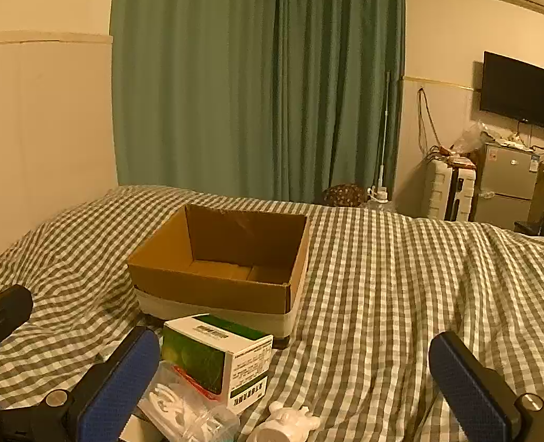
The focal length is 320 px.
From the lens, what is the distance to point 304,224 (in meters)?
0.491

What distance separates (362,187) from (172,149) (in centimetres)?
153.0

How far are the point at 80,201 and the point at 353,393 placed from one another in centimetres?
80.5

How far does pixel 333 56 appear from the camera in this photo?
2056mm

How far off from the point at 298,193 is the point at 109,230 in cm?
195.6

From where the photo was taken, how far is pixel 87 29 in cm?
67.3

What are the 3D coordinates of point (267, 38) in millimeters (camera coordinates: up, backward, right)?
(1255, -1976, -50)

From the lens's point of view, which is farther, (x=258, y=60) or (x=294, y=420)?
(x=258, y=60)

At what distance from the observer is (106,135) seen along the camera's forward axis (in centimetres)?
84.3

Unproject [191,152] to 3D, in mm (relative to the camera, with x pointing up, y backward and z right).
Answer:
(297, -1355, -348)

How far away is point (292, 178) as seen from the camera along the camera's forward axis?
2.443 metres

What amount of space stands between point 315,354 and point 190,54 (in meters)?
1.267

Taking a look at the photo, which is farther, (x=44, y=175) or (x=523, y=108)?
(x=523, y=108)

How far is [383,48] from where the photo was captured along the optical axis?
6.374 feet

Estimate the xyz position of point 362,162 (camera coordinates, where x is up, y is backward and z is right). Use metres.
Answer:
(0.428, -2.275, 0.656)

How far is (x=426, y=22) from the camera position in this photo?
1.733 meters

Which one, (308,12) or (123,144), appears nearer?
(123,144)

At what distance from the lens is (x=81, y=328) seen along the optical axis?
0.369 metres

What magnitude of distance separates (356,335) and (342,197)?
1.920m

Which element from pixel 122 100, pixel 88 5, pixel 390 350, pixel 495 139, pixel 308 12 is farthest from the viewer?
pixel 308 12

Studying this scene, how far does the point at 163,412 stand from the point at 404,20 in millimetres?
2406

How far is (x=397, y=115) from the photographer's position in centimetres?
200.9

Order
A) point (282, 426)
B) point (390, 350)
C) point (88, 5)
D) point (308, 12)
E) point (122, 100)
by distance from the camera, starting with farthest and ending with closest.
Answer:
point (308, 12), point (122, 100), point (88, 5), point (390, 350), point (282, 426)
